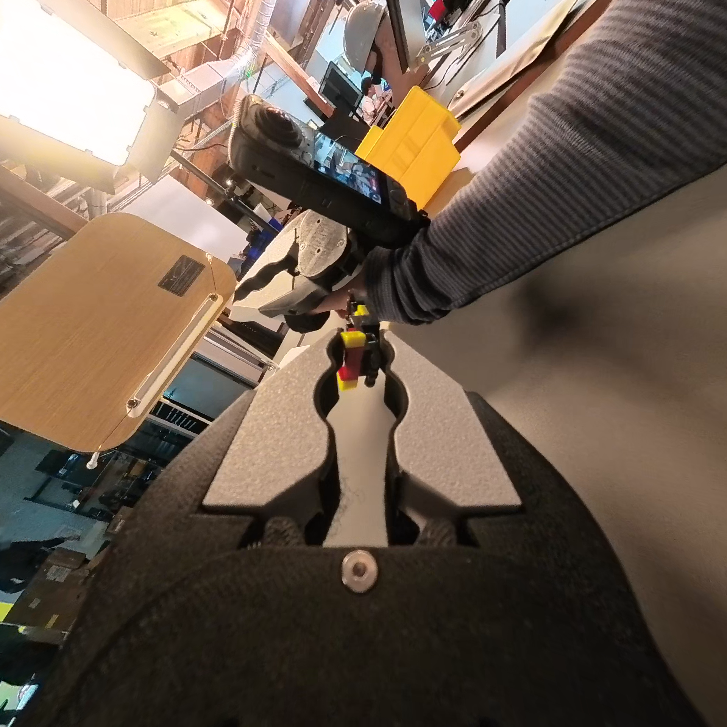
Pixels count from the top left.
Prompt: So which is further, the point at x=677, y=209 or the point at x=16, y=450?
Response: point at x=16, y=450

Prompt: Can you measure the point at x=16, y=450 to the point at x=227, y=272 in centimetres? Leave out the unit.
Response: 595.3

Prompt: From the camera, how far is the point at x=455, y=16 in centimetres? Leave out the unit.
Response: 173.6

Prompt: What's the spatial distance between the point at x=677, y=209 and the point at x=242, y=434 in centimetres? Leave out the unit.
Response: 20.3

